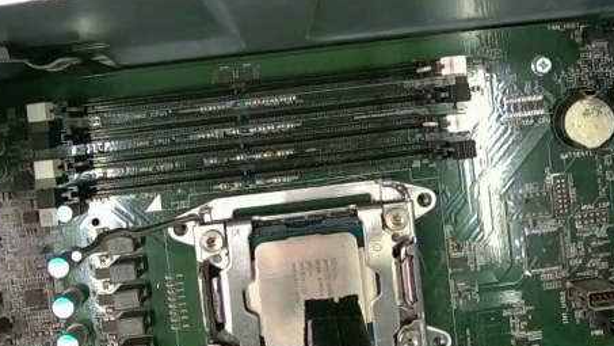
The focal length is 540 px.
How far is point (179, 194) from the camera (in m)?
0.205
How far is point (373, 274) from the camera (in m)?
0.201
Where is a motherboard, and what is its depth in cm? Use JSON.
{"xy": [110, 231], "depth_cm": 20.3}
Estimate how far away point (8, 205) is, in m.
0.204
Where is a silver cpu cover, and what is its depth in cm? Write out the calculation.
Pixel: (258, 281)
Edges: (200, 291), (419, 268)
Size in the image = √((419 − 200)² + (291 − 268)²) = 220 px
Physical size ≈ 8.2 cm
Depth = focal length × physical size / size in the image = 540 × 8.2 / 220 = 20.1 cm
